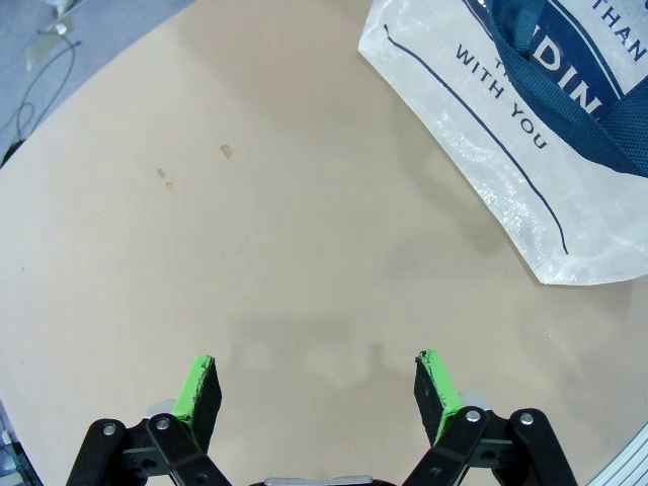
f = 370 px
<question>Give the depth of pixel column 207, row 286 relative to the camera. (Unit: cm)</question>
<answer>26.9 cm</answer>
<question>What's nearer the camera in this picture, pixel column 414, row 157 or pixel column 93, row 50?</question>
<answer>pixel column 414, row 157</answer>
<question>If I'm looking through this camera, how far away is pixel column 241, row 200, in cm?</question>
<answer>27.8 cm</answer>
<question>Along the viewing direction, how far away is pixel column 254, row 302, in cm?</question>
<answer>26.5 cm</answer>
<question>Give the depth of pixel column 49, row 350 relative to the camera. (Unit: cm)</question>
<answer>26.7 cm</answer>
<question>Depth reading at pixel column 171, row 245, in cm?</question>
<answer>27.6 cm</answer>
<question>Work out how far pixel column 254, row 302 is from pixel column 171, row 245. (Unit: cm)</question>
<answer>8.2 cm</answer>
